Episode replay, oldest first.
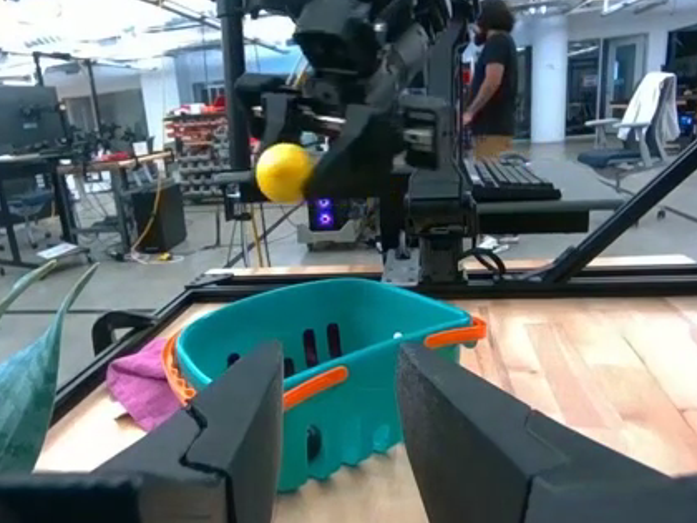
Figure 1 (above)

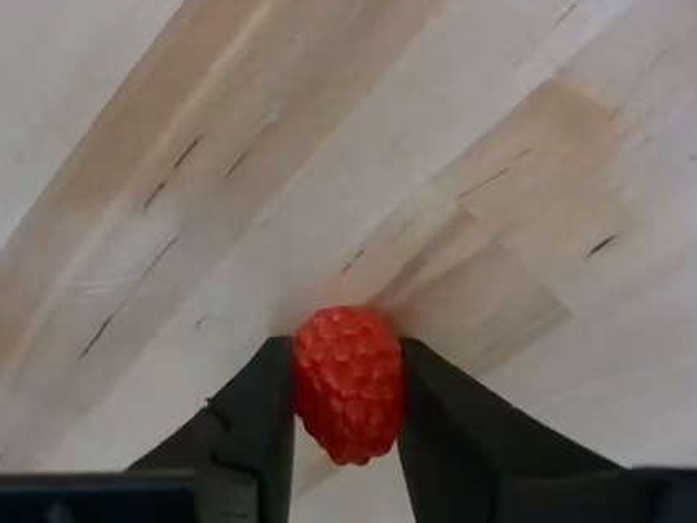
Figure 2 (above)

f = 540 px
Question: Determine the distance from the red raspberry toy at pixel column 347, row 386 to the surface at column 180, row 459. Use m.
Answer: ~0.04 m

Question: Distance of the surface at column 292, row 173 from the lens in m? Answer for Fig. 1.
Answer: ~0.36 m

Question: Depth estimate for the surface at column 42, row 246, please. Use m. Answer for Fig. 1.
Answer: ~3.74 m

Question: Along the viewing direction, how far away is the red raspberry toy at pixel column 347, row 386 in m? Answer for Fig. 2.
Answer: ~0.09 m

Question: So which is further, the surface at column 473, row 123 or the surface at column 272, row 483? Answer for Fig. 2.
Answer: The surface at column 473, row 123

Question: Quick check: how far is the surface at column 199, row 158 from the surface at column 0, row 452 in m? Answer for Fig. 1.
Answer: ~4.48 m

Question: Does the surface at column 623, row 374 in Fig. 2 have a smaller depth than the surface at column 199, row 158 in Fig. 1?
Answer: Yes

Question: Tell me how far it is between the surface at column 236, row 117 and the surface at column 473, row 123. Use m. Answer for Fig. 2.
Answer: ~0.04 m

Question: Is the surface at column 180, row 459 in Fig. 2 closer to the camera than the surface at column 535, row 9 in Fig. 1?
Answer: Yes

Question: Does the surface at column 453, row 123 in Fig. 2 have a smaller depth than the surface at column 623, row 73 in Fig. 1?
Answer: Yes

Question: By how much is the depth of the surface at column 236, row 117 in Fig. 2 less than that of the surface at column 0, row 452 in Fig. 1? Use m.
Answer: 0.07 m

